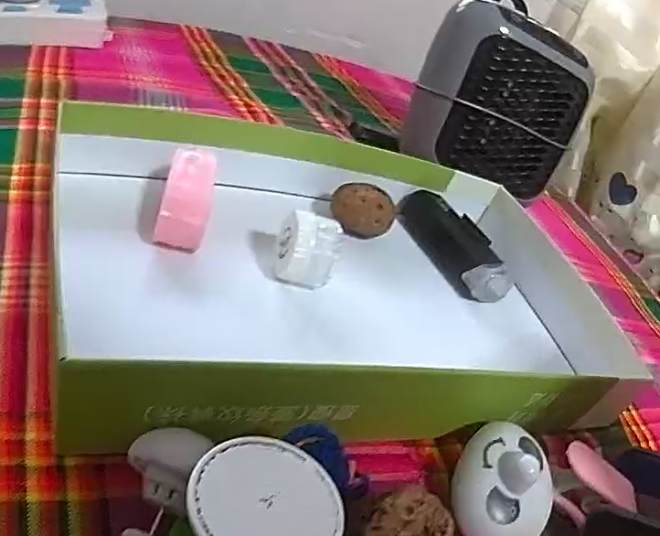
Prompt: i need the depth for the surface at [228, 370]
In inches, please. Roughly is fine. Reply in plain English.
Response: About 5 inches.

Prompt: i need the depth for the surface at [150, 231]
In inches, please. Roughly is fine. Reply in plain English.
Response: About 8 inches.

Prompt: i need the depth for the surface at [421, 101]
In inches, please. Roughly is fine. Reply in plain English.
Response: About 14 inches.

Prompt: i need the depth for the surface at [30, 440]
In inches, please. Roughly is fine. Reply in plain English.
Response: About 5 inches.

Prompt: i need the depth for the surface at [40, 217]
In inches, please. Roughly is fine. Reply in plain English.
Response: About 8 inches.

